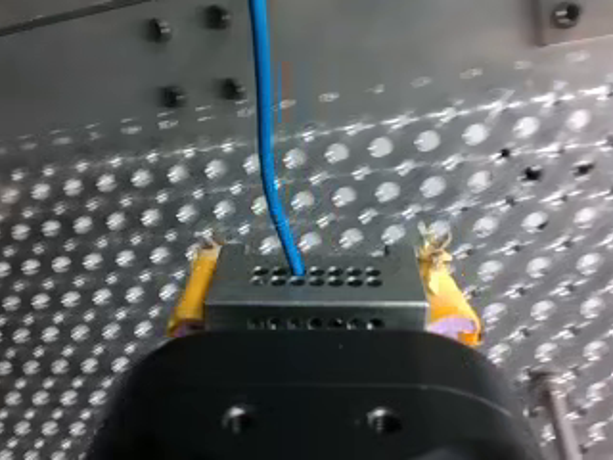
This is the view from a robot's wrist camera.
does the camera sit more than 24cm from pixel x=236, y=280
no
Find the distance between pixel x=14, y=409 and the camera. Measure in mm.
349mm
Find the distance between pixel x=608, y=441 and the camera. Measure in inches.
10in
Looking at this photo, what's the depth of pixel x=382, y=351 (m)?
0.09m
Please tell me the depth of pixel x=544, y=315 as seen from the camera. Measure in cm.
25cm
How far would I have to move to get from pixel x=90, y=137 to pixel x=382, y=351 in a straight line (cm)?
24cm
